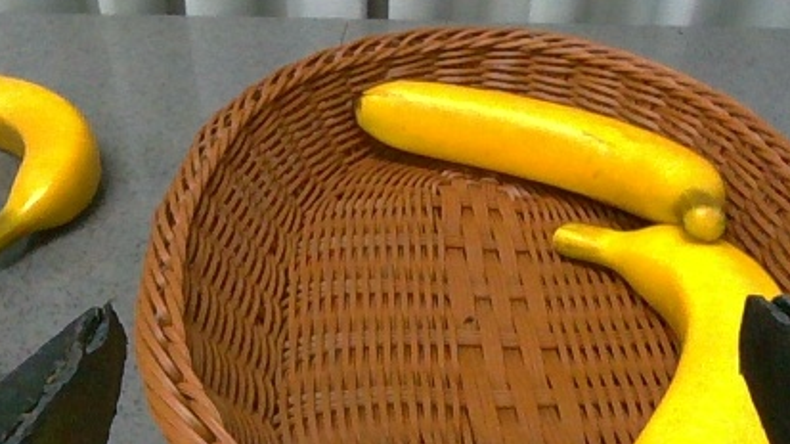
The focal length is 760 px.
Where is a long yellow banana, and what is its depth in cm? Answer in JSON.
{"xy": [620, 163], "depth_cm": 33.7}
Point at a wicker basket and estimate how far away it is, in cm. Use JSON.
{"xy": [404, 397], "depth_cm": 27.3}
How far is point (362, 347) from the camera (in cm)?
29.5
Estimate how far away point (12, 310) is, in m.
0.330
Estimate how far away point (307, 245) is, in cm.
34.9
